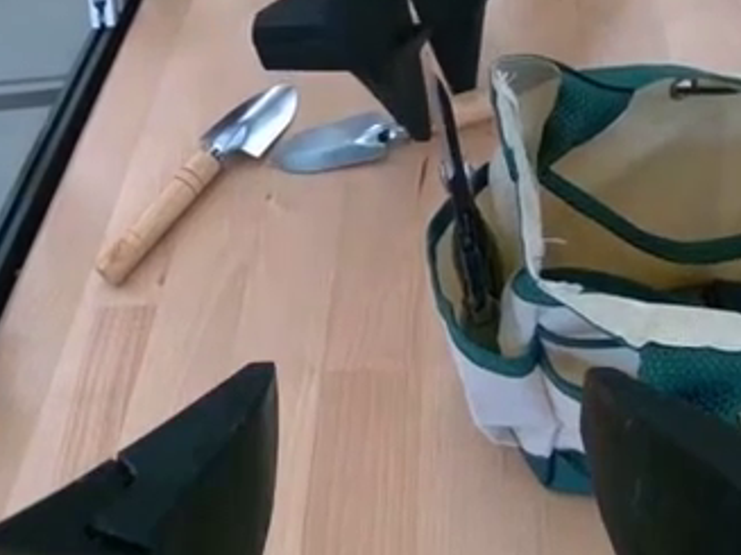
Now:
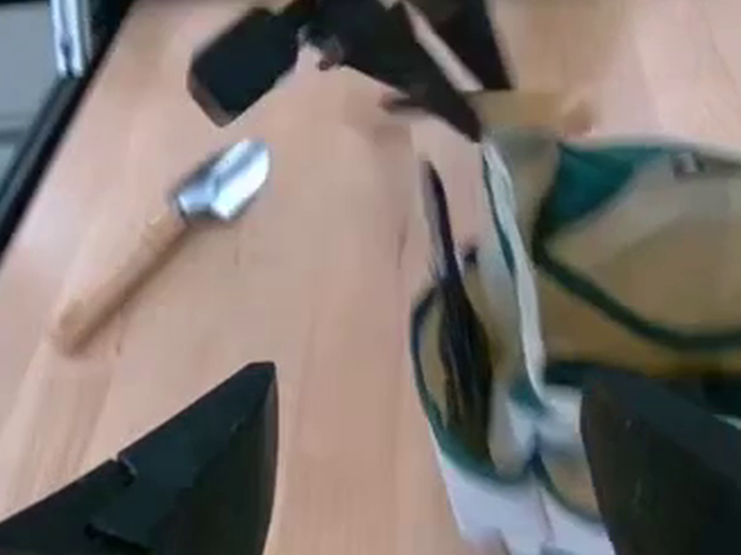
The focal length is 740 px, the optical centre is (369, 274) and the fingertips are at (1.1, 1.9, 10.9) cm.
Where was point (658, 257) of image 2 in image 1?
[656, 174]
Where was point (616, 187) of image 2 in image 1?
[616, 109]
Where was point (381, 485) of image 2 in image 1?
[406, 392]
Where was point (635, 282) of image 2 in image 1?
[634, 198]
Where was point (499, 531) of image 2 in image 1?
[512, 430]
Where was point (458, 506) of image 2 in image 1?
[473, 401]
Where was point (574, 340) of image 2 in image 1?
[579, 255]
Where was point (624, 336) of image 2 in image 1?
[624, 248]
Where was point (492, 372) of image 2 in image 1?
[501, 275]
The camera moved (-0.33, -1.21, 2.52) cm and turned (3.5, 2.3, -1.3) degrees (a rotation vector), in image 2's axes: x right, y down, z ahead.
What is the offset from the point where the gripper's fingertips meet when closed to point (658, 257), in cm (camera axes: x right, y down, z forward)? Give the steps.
Same point in image 1: (656, 174)
Lens distortion: small
With the camera's turn undone = (656, 174) rotated by (-3.5, -2.3, 1.3) degrees = (622, 227)
Parallax in x = 622 - 658 = -36 px
Pixels from centre = 622 - 369 = 253 px
Depth = (focal length * move right - pixels from centre * move ahead) / parallax = (740 * (-0.33) - 253 * 2.52) / (-36) = (-244.2 - 637.56) / (-36) = -881.76 / (-36) = 24.5 cm
Right of the camera = (x - centre x) * depth / focal length = (658 - 369) * 24.5 / 740 = 9.6 cm
Down from the camera = (y - centre y) * depth / focal length = (257 - 274) * 24.5 / 740 = -0.6 cm
From the fingertips = (right, down, depth) - fingertips = (9.6, -0.6, 24.5) - (1.1, 1.9, 10.9) = (8.5, -2.5, 13.6) cm
Would the fingertips close on that exact spot? no
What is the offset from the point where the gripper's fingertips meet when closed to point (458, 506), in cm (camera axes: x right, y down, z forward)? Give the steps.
Same point in image 1: (473, 401)
Lens distortion: small
With the camera's turn undone = (473, 401) rotated by (-3.5, -2.3, 1.3) degrees = (441, 449)
Parallax in y = 449 - 506 = -57 px
Pixels from centre = 449 - 274 = 175 px
Depth = (focal length * move down - pixels from centre * move ahead) / parallax = (740 * (-1.21) - 175 * 2.52) / (-57) = (-895.4 - 441) / (-57) = -1336.4 / (-57) = 23.4 cm
Right of the camera = (x - centre x) * depth / focal length = (458 - 369) * 23.4 / 740 = 2.8 cm
Down from the camera = (y - centre y) * depth / focal length = (506 - 274) * 23.4 / 740 = 7.3 cm
From the fingertips = (right, down, depth) - fingertips = (2.8, 7.3, 23.4) - (1.1, 1.9, 10.9) = (1.7, 5.4, 12.5) cm
Would the fingertips close on that exact spot? no
